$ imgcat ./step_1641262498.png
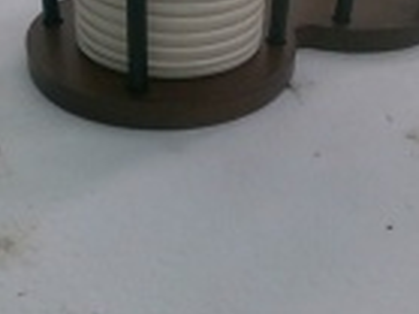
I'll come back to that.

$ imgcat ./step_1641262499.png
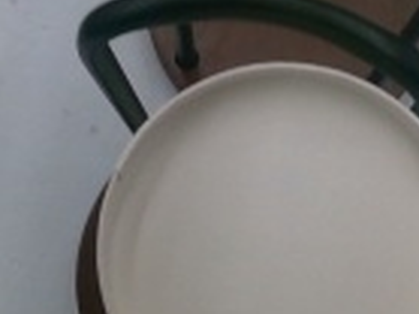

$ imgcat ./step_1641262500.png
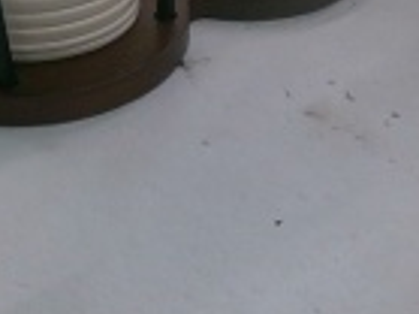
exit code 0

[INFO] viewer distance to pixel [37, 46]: 20.4cm
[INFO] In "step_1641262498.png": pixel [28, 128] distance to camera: 22.4cm
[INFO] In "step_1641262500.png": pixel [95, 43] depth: 21.4cm
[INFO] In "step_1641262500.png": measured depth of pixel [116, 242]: 16.8cm
